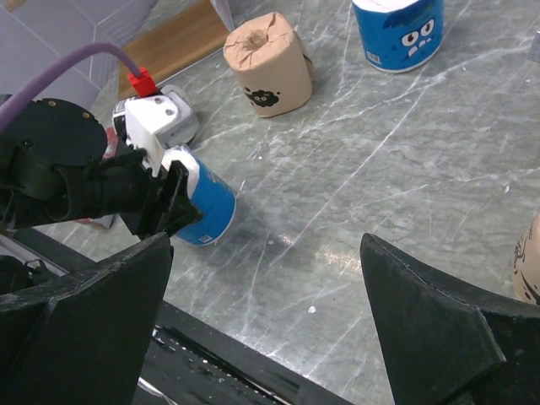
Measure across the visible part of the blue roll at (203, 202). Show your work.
Real span ≈ 13.1 cm
Edges: (194, 154), (211, 243)
Span in the image = sqrt((211 - 194)^2 + (243 - 154)^2) = 91 px
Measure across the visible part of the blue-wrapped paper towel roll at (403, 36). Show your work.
Real span ≈ 11.3 cm
Edges: (360, 36), (442, 36)
Span in the image = 442 - 360 = 82 px
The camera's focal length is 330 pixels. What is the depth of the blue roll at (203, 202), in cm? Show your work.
Distance from the camera = focal length * real span / span in the image = 330 * 13.1 / 91 = 47.5 cm
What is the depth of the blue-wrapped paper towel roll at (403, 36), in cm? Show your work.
Distance from the camera = focal length * real span / span in the image = 330 * 11.3 / 82 = 45.5 cm
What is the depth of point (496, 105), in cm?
41.4
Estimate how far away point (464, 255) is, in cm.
36.2
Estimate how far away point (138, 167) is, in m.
0.326
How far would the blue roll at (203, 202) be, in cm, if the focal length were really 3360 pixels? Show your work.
Distance from the camera = focal length * real span / span in the image = 3360 * 13.1 / 91 = 483.7 cm
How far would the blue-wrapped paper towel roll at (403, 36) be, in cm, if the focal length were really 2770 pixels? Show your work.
Distance from the camera = focal length * real span / span in the image = 2770 * 11.3 / 82 = 381.7 cm
